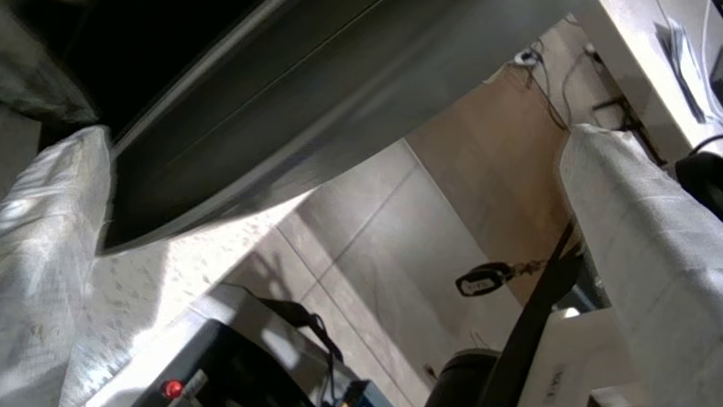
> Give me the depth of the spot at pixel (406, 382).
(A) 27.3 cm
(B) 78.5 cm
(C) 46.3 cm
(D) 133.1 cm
D
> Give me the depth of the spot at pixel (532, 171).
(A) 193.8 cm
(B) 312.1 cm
A
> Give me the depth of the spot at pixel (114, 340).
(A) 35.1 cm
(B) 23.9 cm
B
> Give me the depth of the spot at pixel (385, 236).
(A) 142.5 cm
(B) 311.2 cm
A
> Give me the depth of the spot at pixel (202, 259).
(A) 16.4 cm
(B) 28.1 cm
B
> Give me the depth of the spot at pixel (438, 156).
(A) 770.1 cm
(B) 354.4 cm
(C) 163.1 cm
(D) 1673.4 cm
C
